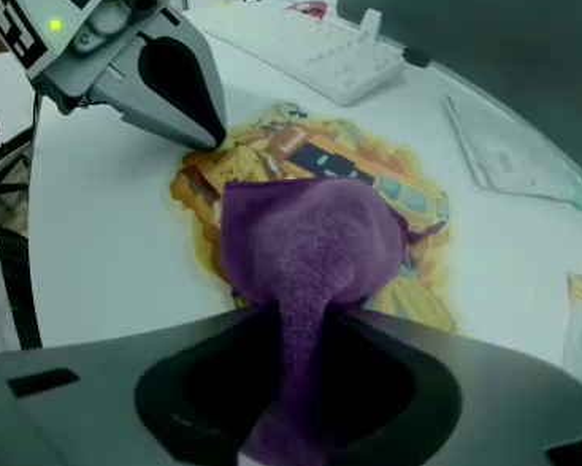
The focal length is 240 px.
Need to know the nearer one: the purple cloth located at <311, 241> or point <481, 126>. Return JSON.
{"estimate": "purple cloth located at <311, 241>"}
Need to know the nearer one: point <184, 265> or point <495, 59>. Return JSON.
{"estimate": "point <184, 265>"}
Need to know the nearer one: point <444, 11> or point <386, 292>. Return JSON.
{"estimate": "point <386, 292>"}
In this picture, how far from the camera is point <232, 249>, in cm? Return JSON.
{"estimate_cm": 14.2}
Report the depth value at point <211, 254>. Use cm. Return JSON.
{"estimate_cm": 15.2}
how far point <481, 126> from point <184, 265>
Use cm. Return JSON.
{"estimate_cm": 35.4}
